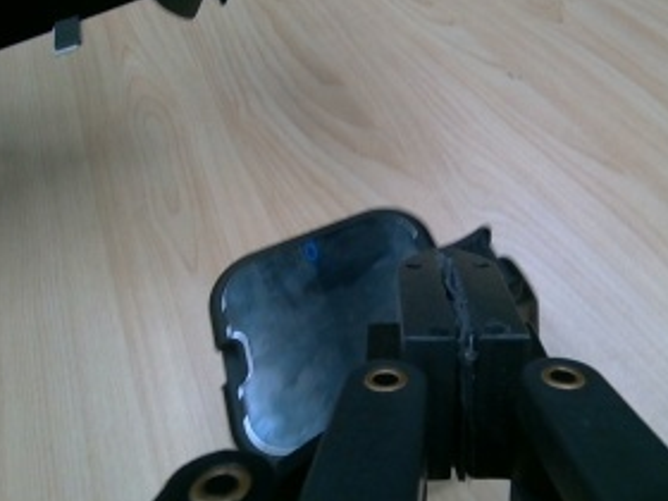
Could you estimate how far the lid seen at (301, 318) is from the camera in centimetres? A rough figure will do.
Answer: 14 cm
Could you estimate how far the spot at pixel (130, 149) is from the camera in centimetres? A rough figure will do.
Answer: 36 cm
Could you estimate how far the spot at pixel (172, 421) is from the camera in centimetres? A rough figure will do.
Answer: 24 cm
Could you estimate how far the spot at pixel (8, 79) is from the camera in centimetres? A rough figure will do.
Answer: 44 cm
Could you estimate how far the spot at pixel (657, 163) is from the camera in centimetres? A rough figure will do.
Answer: 27 cm
Could you estimate how far the spot at pixel (125, 118) is from the camera in centimetres? A rough figure will do.
Answer: 39 cm
Determine the distance from the lid seen at (301, 318) to the spot at pixel (320, 132). (Unit: centimetres) A rough figure will do.
Answer: 21 cm
Which has more distance from the camera: the spot at pixel (239, 53) or the spot at pixel (320, 132)?
Answer: The spot at pixel (239, 53)
